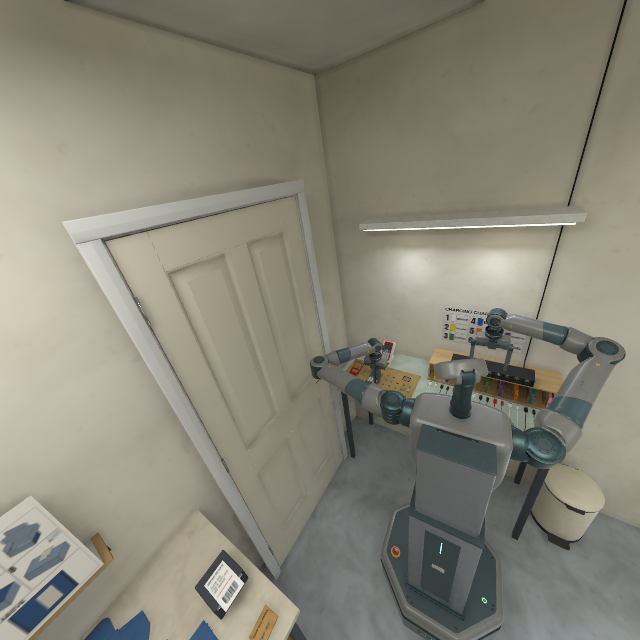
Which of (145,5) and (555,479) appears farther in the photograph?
(555,479)

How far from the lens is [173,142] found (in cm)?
85.3

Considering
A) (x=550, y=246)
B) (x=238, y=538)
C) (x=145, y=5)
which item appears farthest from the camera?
(x=238, y=538)

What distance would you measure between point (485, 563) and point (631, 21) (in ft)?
7.14

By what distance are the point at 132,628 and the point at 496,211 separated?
6.787ft

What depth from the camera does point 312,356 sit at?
5.023 ft

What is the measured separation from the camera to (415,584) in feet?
4.05

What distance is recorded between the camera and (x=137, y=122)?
2.518 ft

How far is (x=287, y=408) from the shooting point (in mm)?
1411

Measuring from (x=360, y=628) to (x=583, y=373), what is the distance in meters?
1.63

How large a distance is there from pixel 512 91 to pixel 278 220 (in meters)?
1.02

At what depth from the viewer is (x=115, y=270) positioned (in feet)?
2.23

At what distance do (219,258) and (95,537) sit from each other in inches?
38.94

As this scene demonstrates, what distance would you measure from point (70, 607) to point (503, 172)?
7.237ft

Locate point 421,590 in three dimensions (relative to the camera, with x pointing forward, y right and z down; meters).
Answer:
(1.235, 0.479, 1.276)

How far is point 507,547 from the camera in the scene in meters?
1.53

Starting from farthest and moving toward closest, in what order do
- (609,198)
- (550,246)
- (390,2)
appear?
(550,246)
(609,198)
(390,2)

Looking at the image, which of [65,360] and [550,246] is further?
[550,246]

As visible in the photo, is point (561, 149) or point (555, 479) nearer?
point (561, 149)

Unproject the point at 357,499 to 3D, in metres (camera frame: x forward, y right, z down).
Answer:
(1.878, 0.269, 1.288)

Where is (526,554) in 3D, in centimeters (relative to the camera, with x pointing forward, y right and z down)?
(149.5, 118.0, 133.9)

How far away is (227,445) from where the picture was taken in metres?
1.10

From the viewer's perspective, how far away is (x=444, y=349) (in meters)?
1.67
